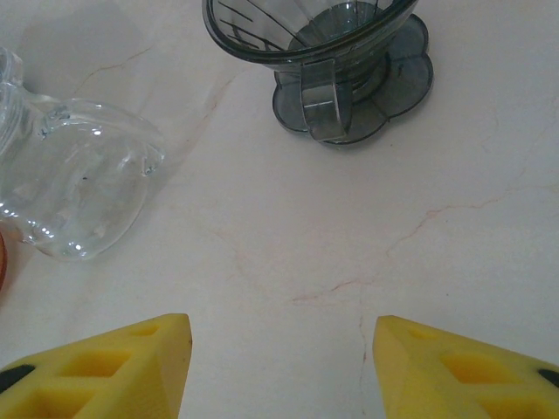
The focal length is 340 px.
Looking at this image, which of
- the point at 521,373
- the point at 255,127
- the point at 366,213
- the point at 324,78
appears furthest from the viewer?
the point at 255,127

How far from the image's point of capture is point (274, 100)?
21.5 centimetres

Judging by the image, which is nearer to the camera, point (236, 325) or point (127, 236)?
point (236, 325)

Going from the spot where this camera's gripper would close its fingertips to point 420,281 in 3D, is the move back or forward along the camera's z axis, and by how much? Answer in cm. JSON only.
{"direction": "forward", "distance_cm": 6.7}

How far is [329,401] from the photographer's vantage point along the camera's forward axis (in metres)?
0.159

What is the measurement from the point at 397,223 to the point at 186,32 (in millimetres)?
238

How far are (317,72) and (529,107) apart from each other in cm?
11.6

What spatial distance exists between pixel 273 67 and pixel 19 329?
261mm

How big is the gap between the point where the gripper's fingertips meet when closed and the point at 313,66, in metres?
0.096

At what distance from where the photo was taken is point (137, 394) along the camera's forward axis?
6.2cm

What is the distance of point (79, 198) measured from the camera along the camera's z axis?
21.2cm

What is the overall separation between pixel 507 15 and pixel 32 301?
1.187 ft

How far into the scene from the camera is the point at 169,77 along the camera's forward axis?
0.277 m

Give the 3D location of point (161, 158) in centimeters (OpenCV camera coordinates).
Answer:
(-7.7, -3.4, 22.6)

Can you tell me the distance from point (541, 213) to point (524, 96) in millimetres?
61

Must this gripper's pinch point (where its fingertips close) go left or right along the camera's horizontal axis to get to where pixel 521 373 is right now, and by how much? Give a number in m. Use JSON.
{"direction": "right", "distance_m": 0.043}

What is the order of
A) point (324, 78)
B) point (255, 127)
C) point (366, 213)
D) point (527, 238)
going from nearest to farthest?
point (324, 78) → point (527, 238) → point (366, 213) → point (255, 127)

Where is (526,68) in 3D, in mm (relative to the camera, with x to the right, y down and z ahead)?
(127, -72, 174)

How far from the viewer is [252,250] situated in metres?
0.199

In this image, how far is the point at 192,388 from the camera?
18.6 centimetres

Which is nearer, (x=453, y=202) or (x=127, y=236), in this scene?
(x=453, y=202)

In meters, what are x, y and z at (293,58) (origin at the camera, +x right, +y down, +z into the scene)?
(0.006, -0.057, 0.129)

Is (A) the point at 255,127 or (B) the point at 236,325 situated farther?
(A) the point at 255,127

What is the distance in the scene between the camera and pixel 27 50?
1.269ft

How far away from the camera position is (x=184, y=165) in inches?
9.44

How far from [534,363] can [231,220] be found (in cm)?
16.6

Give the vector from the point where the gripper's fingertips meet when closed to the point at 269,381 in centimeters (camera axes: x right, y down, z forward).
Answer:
(-0.6, 5.3, 7.8)
